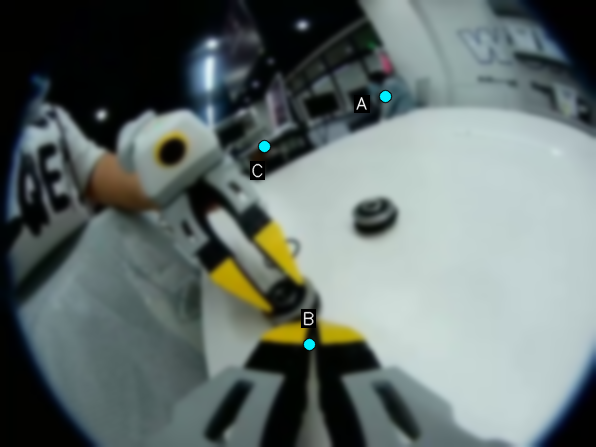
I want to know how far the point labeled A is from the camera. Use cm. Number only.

156.9

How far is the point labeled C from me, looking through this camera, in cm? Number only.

75.8

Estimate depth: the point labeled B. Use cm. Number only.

9.2

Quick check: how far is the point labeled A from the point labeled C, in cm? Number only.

162.0

